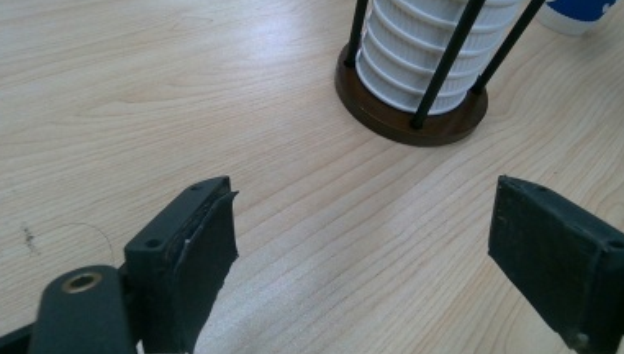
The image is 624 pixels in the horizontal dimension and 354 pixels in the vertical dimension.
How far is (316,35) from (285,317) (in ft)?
0.683

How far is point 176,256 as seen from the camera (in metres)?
0.065

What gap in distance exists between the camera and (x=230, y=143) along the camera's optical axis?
0.671 ft

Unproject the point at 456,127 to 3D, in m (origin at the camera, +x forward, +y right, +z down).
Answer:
(0.222, 0.092, -0.032)

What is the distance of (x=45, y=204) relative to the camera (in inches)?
6.72

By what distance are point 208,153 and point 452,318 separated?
0.151 metres

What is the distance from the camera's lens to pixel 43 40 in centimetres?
23.1

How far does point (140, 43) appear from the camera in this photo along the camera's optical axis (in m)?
0.242

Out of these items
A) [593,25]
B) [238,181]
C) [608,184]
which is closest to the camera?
[238,181]

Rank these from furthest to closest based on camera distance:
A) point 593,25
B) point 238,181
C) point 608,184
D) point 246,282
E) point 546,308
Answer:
1. point 593,25
2. point 608,184
3. point 238,181
4. point 246,282
5. point 546,308

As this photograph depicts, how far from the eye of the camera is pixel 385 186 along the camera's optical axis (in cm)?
20.1

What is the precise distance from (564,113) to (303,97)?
0.655 ft

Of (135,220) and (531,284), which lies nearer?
(531,284)

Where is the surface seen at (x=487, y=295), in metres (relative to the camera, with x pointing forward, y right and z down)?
(0.172, 0.087, 0.059)

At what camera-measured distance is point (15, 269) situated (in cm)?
15.3

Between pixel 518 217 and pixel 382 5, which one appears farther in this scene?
pixel 382 5

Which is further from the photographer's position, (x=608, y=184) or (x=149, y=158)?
(x=608, y=184)

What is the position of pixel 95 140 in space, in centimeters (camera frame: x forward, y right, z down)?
(19.4, -11.6, -2.0)

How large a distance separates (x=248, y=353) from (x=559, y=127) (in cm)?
25.7

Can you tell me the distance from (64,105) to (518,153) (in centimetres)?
28.0

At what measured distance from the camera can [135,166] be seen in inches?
7.40

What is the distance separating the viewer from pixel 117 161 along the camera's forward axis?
0.618 feet

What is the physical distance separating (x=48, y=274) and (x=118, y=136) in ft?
0.253
